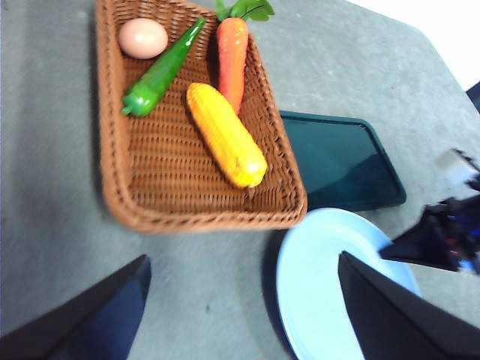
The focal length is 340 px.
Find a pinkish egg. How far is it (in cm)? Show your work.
Location: (142, 37)
Edge pixels: (143, 18), (143, 58)
Size in the image = 58 - 18 = 40 px
Actual size ≈ 4.3 cm
Depth = focal length · actual size / size in the image = 340 · 4.3 / 40 = 36.5 cm
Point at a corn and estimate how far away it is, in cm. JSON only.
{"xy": [238, 157], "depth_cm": 35.3}
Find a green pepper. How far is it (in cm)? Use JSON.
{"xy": [145, 93], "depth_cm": 34.4}
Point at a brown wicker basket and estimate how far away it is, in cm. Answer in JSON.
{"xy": [166, 185], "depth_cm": 34.5}
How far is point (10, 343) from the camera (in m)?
0.070
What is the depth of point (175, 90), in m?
0.419
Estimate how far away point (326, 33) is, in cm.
72.6
